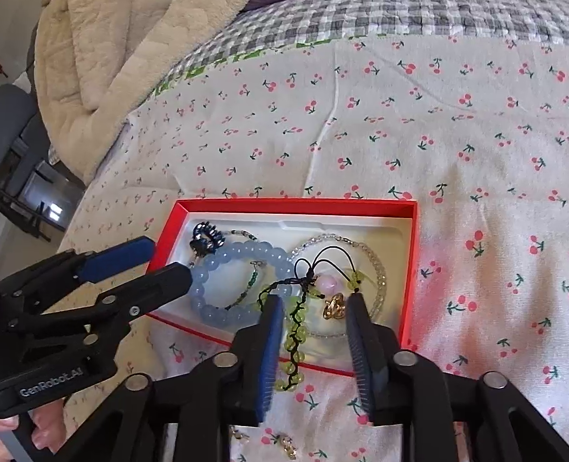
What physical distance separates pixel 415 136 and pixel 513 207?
3.72 inches

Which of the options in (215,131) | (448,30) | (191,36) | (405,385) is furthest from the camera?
(191,36)

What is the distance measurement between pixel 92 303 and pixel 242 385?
1.096 feet

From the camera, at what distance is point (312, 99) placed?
0.296 metres

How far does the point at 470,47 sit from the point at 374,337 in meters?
0.287

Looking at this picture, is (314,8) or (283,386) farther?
(314,8)

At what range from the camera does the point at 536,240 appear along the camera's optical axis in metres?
0.143

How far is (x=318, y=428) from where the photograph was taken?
0.155 meters

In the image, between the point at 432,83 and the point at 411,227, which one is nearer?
the point at 411,227

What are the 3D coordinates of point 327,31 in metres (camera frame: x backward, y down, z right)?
(-0.294, -0.235, 0.045)

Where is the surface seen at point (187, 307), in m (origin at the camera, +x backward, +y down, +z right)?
(-0.192, 0.052, -0.067)

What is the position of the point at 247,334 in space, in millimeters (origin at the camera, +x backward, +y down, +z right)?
(-93, 33, -12)

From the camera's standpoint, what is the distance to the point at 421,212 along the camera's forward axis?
19.3cm

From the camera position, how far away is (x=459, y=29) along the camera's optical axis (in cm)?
22.1

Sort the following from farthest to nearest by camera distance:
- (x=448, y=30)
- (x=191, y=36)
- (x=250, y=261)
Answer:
(x=191, y=36)
(x=448, y=30)
(x=250, y=261)

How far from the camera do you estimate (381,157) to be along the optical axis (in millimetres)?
222

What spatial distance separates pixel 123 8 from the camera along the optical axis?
491 millimetres

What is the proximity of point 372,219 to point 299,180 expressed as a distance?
9.7 centimetres

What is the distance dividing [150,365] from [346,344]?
183 millimetres

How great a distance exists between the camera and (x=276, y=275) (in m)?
0.172

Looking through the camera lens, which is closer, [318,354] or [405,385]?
[405,385]

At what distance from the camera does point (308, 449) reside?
15.2 cm

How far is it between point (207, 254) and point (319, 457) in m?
0.154
